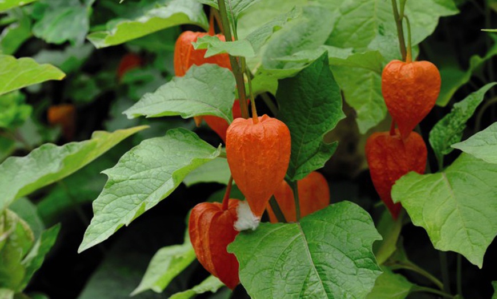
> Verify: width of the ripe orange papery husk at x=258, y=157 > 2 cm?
Yep
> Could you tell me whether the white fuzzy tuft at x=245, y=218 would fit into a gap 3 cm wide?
Yep
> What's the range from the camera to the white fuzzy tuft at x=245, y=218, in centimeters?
It's roughly 55 cm from the lens.
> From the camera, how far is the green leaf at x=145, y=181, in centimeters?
That's 52 cm.
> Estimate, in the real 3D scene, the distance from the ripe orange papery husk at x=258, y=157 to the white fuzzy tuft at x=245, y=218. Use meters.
Just about 0.06 m.
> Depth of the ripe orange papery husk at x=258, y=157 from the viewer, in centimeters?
50 cm.
